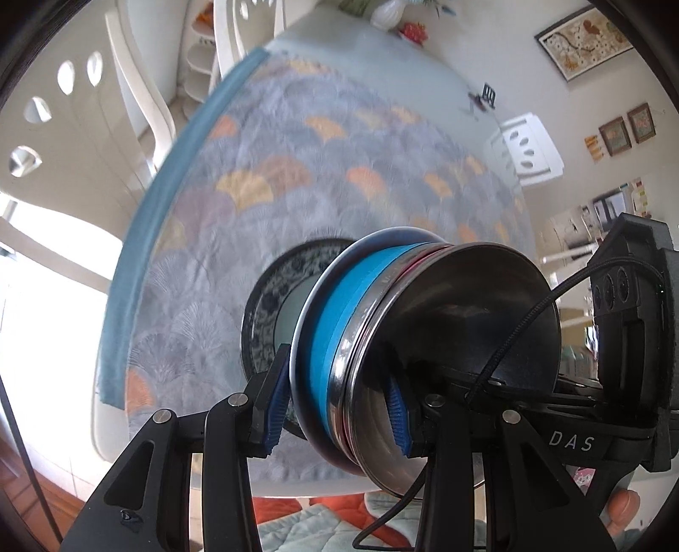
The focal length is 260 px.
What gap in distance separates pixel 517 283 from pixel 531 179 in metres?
0.881

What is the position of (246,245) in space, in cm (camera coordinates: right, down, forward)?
(-7.8, -3.2, 21.5)

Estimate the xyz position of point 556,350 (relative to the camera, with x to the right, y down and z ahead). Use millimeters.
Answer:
(114, 35, 96)

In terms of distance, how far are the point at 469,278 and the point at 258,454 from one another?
0.387ft

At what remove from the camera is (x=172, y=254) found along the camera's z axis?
182mm

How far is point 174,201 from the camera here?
190 millimetres

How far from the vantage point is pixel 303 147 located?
26.5 centimetres

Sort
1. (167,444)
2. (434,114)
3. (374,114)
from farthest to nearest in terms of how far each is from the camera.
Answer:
(434,114), (374,114), (167,444)

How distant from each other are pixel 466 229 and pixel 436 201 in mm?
73

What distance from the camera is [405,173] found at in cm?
33.3

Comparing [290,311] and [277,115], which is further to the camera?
[277,115]

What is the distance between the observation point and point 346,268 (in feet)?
0.376

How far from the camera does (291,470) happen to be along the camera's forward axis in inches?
7.47

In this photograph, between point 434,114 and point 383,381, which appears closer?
point 383,381

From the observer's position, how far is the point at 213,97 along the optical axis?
225 mm

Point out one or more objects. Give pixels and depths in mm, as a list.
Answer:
- blue-and-white plate (265,306): 191 mm
- patterned cloth (263,204): 230 mm
- steel bowl (475,331): 132 mm
- blue bowl (329,336): 100 mm

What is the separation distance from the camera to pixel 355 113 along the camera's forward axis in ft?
1.061

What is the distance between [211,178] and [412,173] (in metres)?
0.270
